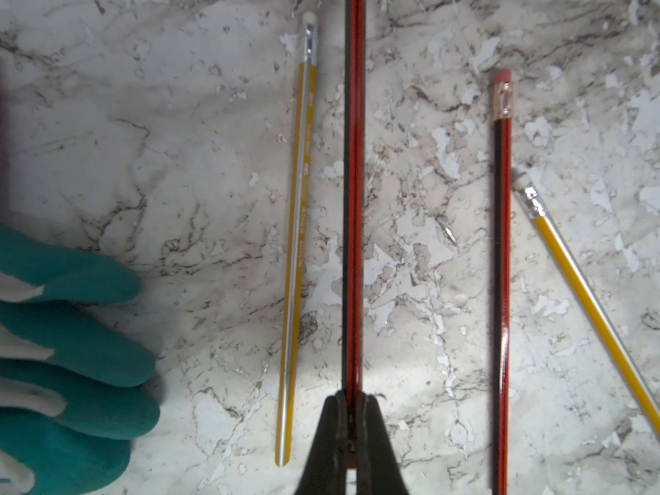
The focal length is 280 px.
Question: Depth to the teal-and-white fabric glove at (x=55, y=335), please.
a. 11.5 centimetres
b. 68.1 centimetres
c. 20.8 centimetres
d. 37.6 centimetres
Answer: a

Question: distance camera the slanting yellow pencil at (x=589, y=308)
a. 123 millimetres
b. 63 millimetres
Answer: a

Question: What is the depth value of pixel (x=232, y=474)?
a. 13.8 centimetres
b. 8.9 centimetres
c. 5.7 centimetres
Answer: a

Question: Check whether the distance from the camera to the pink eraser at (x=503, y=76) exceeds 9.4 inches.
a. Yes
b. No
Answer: b

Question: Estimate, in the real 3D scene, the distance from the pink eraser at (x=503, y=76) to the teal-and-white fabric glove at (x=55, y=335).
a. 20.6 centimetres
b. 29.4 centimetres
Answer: a

